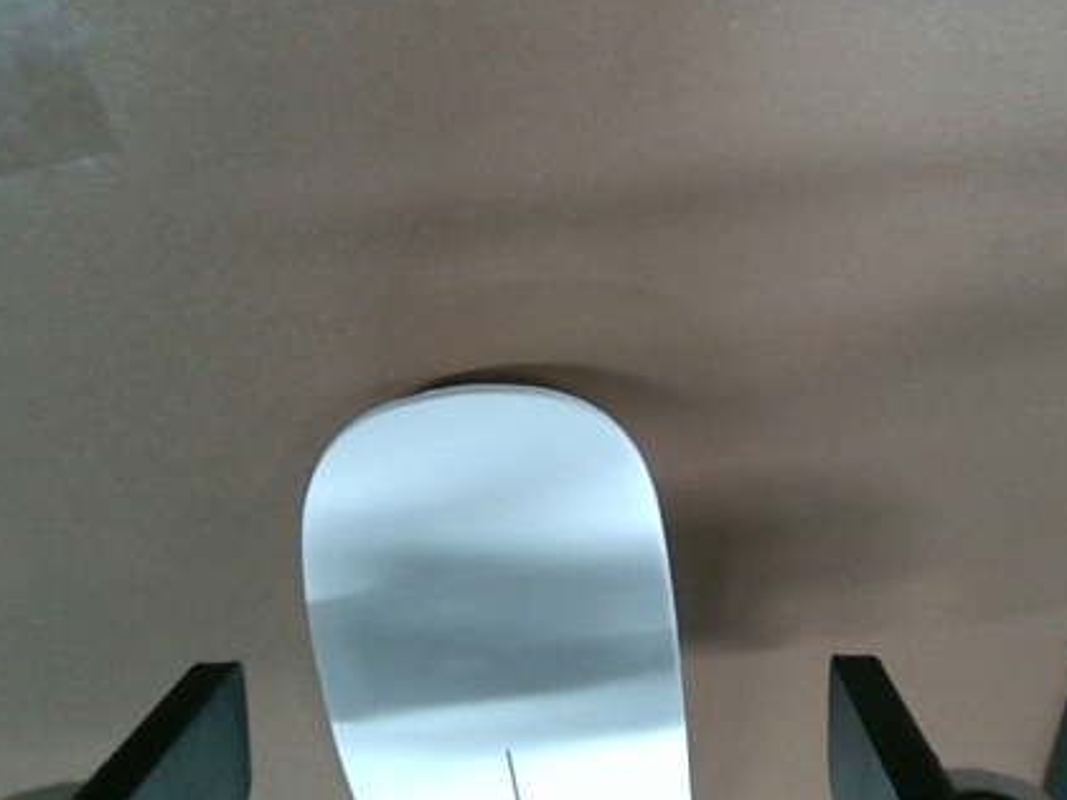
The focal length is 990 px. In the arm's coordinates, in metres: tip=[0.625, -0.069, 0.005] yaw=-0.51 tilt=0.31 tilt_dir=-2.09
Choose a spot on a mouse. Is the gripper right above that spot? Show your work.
Mouse: at (486, 554)
Spot straight below the gripper: (543, 677)
Offset right in the image ≈ -0.008 m
Offset up in the image ≈ 0.024 m
Image right, in the arm's axes = (cos(yaw), sin(yaw)) = (cos(-0.51), sin(-0.51)) = (0.873, -0.488)
Image up, in the arm's axes = (-sin(yaw), cos(yaw)) = (0.488, 0.873)
Move = offset right * image right + offset up * image up = -0.008 * (0.873, -0.488) + 0.024 * (0.488, 0.873) = (0.005, 0.025) m
Goal = tip + move = (0.625, -0.069) + (0.005, 0.025) = (0.630, -0.044) m
Distance to move = sqrt(0.005^2 + 0.025^2) = 0.025 m
Lined up (within 0.02 m)? 0.025 >= 0.02, so no
